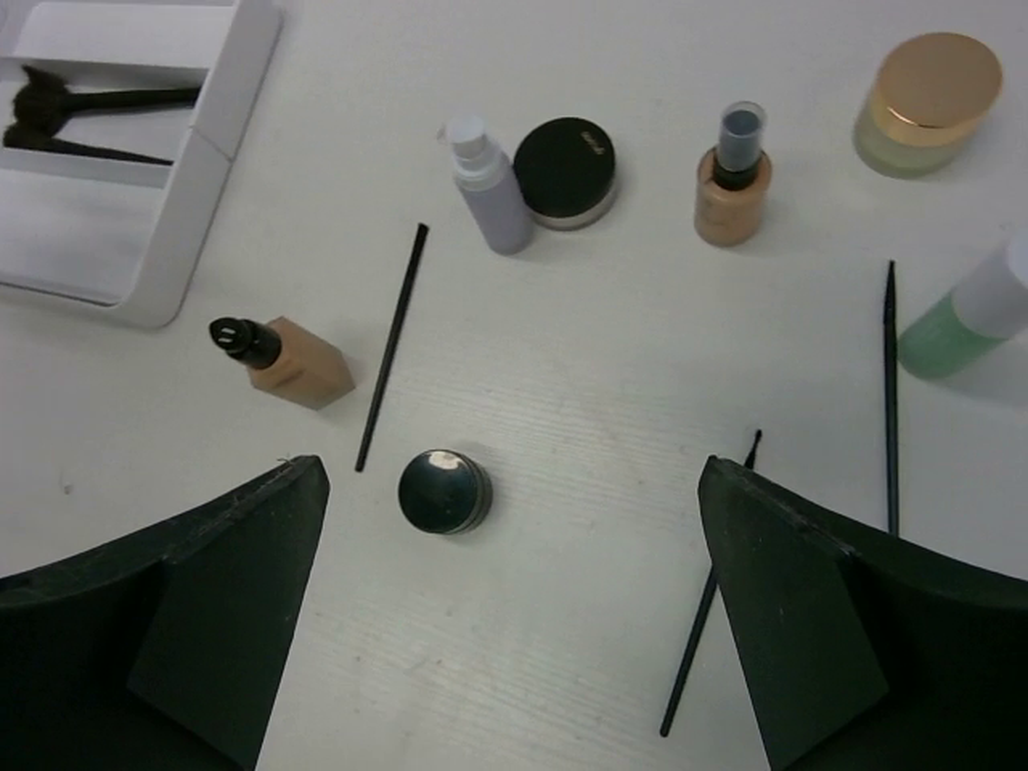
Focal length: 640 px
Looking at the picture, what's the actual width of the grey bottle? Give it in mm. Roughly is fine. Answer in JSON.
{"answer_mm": 28}

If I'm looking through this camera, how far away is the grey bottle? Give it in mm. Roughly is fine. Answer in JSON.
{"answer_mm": 327}

